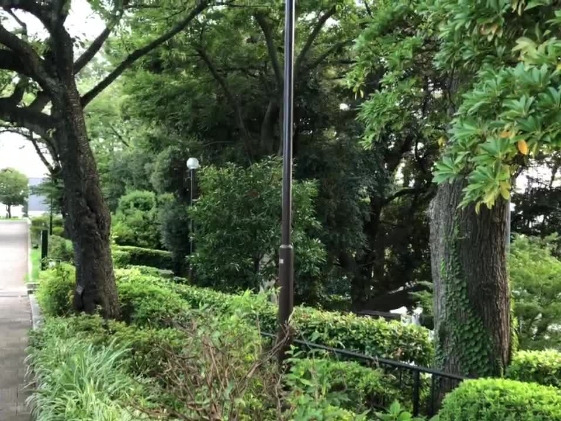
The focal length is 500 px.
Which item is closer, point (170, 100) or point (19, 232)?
point (170, 100)

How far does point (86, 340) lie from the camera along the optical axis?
536cm

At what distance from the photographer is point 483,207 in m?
5.55

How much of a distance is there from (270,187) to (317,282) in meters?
3.50

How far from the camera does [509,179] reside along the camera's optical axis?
217 centimetres

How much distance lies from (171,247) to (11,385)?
1282cm

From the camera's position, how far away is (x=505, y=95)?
6.59 ft

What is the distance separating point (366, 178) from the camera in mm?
15389

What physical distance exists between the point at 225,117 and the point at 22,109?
8.00 m

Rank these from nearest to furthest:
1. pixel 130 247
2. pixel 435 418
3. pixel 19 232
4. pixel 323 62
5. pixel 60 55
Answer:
pixel 435 418 → pixel 60 55 → pixel 323 62 → pixel 130 247 → pixel 19 232

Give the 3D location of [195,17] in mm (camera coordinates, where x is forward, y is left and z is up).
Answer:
(10978, 1878, 4259)

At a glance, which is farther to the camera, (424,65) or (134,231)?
(134,231)

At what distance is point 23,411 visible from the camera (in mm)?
4814

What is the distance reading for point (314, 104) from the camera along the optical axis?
1478 centimetres

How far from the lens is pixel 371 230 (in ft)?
63.8

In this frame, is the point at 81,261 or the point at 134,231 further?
the point at 134,231

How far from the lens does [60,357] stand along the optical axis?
475 centimetres

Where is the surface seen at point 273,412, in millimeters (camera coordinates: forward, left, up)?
(3023, 42, -1212)

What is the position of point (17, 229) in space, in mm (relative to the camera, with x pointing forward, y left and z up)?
(38355, 20760, -1506)

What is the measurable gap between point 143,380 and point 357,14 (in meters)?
10.8

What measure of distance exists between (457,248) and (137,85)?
490 inches

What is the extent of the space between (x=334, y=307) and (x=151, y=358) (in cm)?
875

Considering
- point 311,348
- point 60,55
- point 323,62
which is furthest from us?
point 323,62
